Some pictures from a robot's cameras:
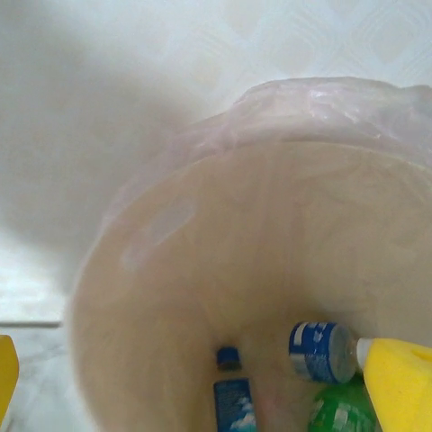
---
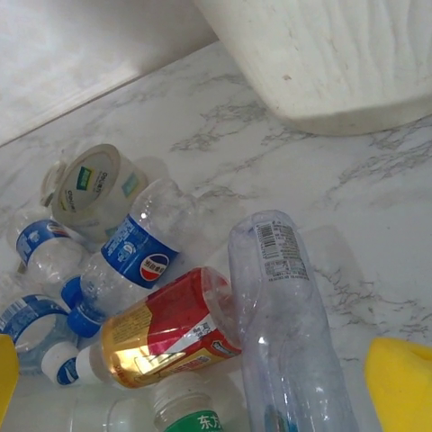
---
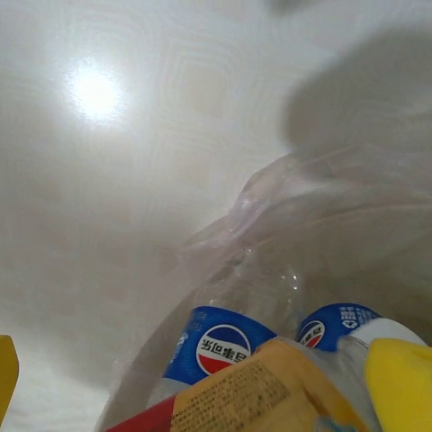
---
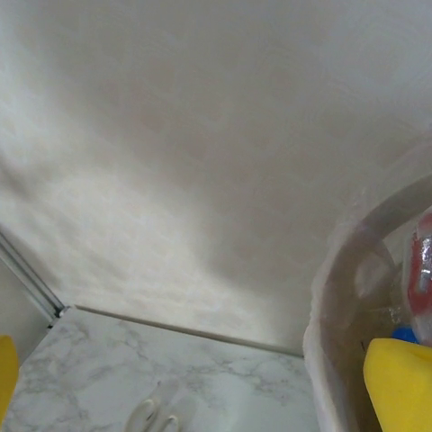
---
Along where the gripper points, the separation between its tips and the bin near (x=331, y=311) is 7.5 cm.
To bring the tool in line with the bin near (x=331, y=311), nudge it right.
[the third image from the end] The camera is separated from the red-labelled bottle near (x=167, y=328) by 22.8 cm.
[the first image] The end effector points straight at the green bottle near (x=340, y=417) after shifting 15.1 cm right and 25.7 cm down.
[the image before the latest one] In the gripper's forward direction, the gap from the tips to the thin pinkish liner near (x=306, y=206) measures 12.7 cm.
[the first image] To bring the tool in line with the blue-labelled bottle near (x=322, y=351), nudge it right.
